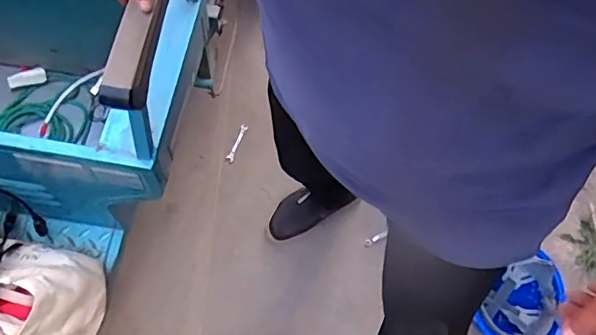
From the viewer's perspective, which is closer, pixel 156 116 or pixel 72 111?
pixel 156 116

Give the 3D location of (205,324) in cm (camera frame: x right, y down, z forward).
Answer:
(-21.7, 36.6, 123.3)

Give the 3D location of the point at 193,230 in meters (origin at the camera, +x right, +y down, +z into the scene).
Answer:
(-0.260, 0.156, 1.314)

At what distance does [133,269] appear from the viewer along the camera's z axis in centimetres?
123.7

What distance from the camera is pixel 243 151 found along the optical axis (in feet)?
4.564

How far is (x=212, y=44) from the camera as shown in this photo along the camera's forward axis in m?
1.129

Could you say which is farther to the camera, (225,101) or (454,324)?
(225,101)

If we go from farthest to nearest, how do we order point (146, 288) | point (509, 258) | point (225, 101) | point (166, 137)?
point (225, 101) > point (146, 288) > point (166, 137) > point (509, 258)

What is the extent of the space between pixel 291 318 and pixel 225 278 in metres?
0.187

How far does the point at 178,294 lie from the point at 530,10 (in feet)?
3.785

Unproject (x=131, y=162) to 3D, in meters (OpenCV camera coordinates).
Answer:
(-0.231, -0.006, 0.730)

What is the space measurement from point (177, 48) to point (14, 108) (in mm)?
522

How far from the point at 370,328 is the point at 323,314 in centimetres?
11.4

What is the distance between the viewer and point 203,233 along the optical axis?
131.7 centimetres

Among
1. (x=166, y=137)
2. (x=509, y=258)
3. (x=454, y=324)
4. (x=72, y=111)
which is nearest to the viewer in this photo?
(x=509, y=258)

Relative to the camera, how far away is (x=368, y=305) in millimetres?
1247

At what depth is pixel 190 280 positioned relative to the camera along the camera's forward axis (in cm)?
127.2

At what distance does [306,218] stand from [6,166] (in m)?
0.669

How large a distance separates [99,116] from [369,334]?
0.765 meters

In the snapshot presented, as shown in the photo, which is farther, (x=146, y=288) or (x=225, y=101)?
(x=225, y=101)

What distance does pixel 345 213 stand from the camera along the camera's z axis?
1.336 m

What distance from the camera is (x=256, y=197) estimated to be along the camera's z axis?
1359 mm

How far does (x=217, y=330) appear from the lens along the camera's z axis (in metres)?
1.228
